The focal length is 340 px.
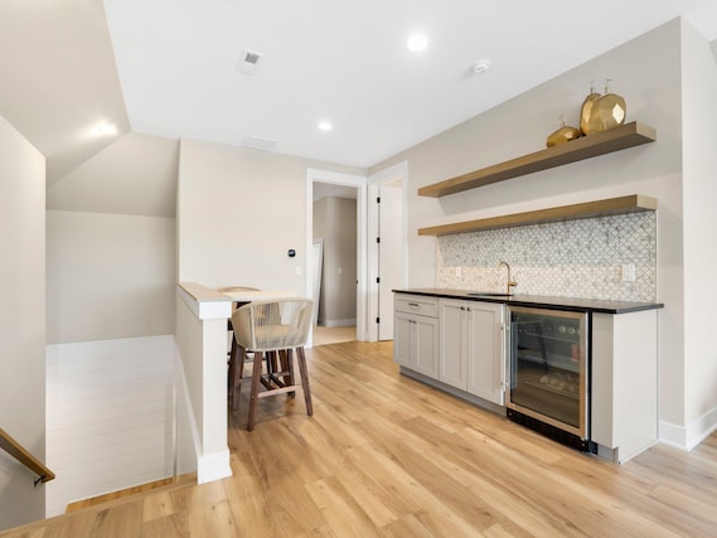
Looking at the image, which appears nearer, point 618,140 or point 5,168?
point 618,140

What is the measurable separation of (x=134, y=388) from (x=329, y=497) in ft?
14.8

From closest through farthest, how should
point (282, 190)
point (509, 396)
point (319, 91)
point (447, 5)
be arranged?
point (447, 5) → point (509, 396) → point (319, 91) → point (282, 190)

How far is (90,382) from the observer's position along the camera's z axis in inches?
195

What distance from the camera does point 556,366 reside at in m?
2.23

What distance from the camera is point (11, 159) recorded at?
2.76m

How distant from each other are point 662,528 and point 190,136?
202 inches

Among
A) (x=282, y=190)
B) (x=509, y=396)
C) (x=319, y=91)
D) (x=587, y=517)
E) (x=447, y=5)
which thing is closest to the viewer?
(x=587, y=517)

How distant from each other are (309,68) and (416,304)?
2.25m

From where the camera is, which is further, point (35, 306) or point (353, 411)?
point (35, 306)

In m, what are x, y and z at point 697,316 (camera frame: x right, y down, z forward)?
(2.17, 0.31, 2.09)

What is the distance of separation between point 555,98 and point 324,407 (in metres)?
3.13

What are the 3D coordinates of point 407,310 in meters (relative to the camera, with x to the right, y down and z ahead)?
(0.51, 0.42, 3.49)

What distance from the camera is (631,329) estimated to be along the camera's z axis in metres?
1.96

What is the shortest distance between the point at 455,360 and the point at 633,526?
153 centimetres

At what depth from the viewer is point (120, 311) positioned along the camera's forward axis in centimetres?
553

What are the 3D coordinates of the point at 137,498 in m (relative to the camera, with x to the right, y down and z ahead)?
(-1.07, 1.12, 1.74)

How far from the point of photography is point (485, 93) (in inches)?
120

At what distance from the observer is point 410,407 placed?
2757 mm

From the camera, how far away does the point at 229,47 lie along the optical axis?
252 centimetres

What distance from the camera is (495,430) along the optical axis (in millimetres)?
2334

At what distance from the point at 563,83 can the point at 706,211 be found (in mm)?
1376

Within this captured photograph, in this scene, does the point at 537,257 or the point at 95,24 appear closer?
the point at 95,24
